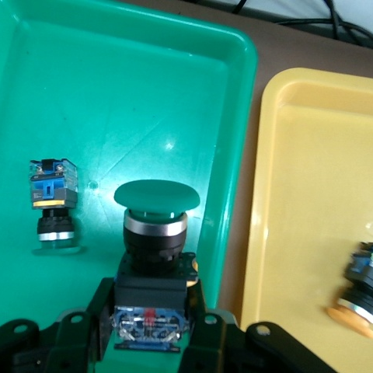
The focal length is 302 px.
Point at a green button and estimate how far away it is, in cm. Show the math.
Pixel: (155, 203)
Edge pixels: (114, 195), (199, 199)
Size in the image = √((199 - 114)² + (199 - 195)²) = 85 px
Real size ≈ 4.0 cm
Depth = focal length · real size / size in the image = 302 · 4.0 / 85 = 14.2 cm
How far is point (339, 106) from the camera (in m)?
0.296
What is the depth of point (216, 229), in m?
0.264
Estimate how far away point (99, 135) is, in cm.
28.4
